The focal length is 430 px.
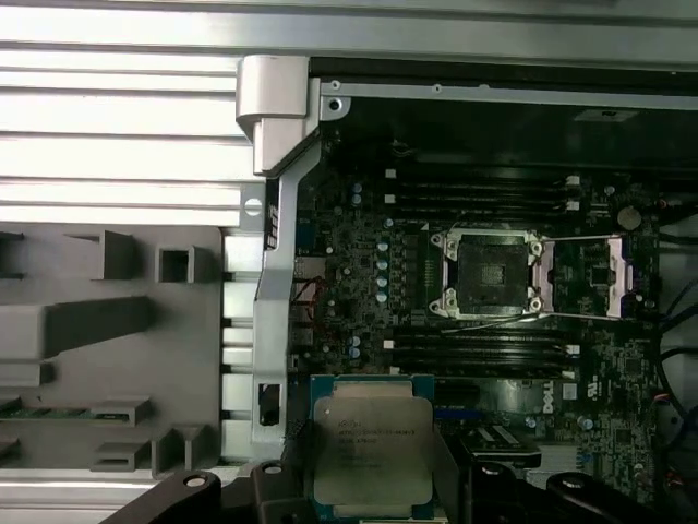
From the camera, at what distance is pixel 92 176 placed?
0.376 m

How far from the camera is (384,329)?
346 millimetres

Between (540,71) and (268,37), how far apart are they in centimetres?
26.0

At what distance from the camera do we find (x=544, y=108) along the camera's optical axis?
0.219 m

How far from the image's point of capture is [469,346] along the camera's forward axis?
1.163ft

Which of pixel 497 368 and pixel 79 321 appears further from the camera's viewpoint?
pixel 497 368

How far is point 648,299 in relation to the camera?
359mm

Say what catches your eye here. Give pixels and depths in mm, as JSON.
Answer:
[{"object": "grey moulded fixture", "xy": [99, 329], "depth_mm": 293}, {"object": "dark square socket", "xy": [485, 274], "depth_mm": 356}, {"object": "cpu", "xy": [371, 442], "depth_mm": 153}]

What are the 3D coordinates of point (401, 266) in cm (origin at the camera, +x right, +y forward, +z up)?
(4.5, 35.7, 0.1)

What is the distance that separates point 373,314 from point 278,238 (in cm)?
15.5

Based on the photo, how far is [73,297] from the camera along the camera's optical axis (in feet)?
1.200

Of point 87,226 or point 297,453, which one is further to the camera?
point 87,226

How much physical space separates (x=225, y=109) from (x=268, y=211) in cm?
20.1

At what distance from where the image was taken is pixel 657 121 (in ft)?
0.772

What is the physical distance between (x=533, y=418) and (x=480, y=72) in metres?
0.279

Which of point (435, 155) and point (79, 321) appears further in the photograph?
point (435, 155)

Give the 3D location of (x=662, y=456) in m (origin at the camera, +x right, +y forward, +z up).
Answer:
(0.261, 0.355, -0.157)

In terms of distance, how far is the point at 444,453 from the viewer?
0.443 ft
